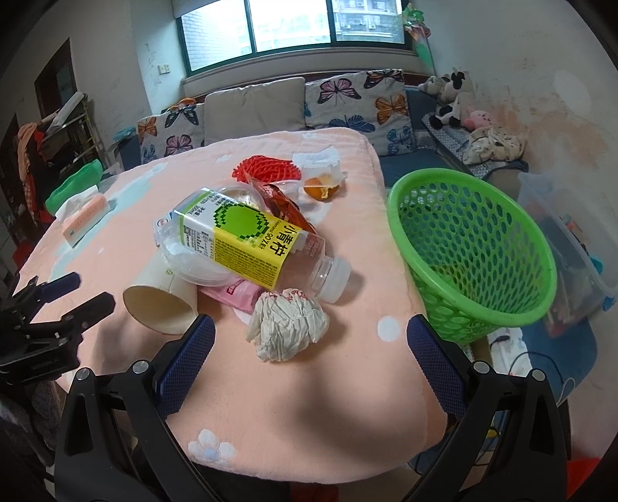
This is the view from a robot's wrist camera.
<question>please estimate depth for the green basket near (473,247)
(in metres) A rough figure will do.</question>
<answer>It's about 0.38 m away.</answer>
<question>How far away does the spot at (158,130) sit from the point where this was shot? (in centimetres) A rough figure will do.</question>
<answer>Estimated at 108 cm.</answer>
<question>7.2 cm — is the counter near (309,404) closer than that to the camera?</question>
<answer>No</answer>
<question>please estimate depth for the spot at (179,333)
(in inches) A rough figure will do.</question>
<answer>Estimated at 8 in.</answer>
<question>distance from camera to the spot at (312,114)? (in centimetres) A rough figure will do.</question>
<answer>I'd say 108 cm.</answer>
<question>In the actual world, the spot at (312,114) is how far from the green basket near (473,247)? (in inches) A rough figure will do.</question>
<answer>~40 in</answer>
